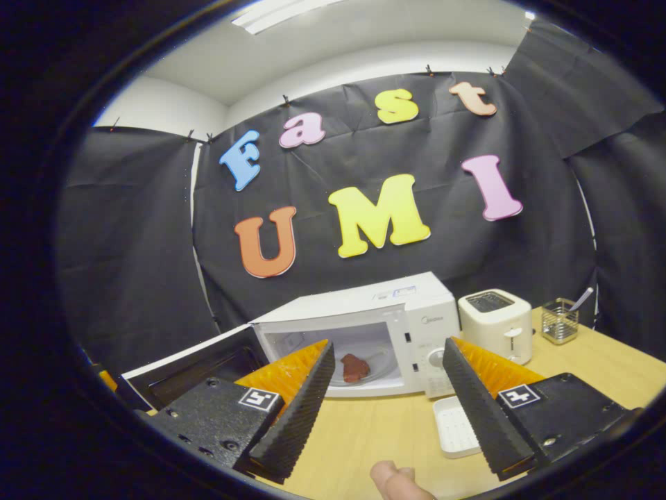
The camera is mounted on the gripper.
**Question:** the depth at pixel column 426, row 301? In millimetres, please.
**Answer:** Around 326 millimetres.

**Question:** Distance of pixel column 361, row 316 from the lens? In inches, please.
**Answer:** It's 15.1 inches away.

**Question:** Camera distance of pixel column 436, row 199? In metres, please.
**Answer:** Its depth is about 0.748 metres.

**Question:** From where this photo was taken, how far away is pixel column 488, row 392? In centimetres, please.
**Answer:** Depth: 5.8 centimetres.

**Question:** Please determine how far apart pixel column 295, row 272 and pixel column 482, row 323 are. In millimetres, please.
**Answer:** About 701 millimetres.

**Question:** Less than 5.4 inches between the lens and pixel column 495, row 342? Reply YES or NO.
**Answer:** NO

